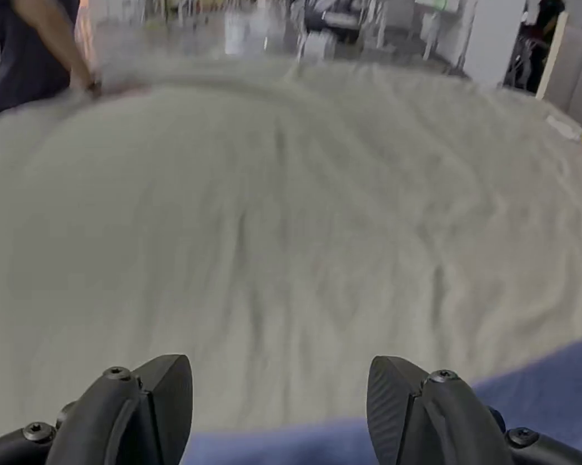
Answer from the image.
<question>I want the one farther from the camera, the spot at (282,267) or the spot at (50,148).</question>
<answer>That's the spot at (50,148).</answer>
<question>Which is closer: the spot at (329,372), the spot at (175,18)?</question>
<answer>Should be the spot at (329,372).</answer>
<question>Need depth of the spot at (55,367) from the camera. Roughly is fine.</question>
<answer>About 197 mm.</answer>
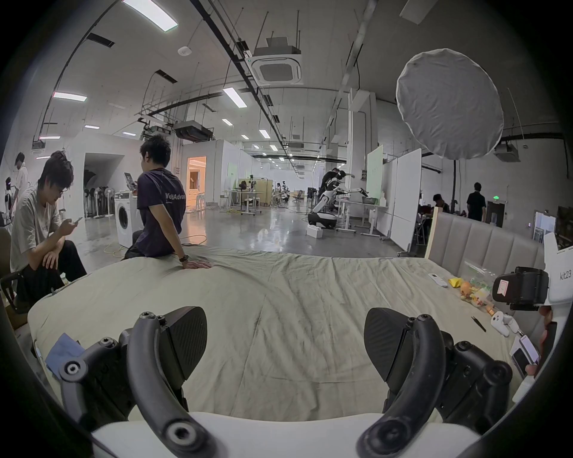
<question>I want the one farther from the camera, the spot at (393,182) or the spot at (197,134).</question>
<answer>That's the spot at (197,134).</answer>
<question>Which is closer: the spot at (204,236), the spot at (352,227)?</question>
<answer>Should be the spot at (204,236).</answer>
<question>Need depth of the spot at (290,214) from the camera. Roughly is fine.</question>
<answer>About 5798 mm.</answer>
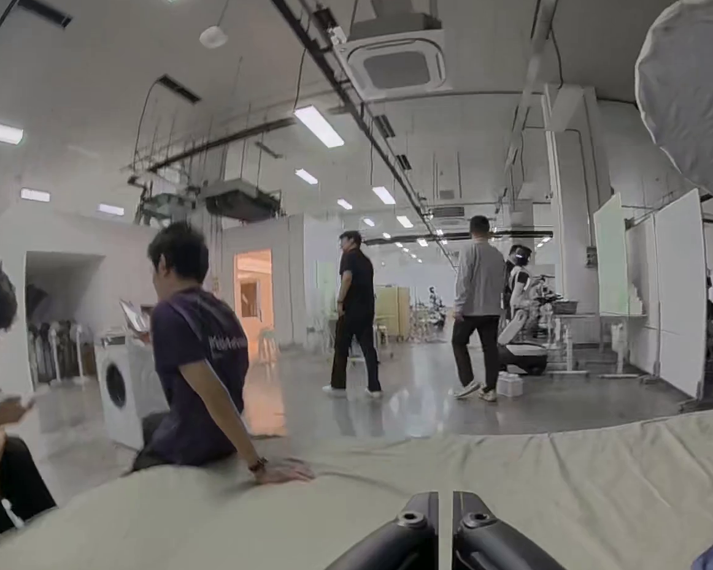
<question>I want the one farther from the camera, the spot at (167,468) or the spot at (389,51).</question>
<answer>That's the spot at (389,51).</answer>
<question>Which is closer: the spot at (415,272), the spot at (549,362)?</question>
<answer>Should be the spot at (549,362).</answer>
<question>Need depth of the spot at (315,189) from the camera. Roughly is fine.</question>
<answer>About 8422 mm.</answer>
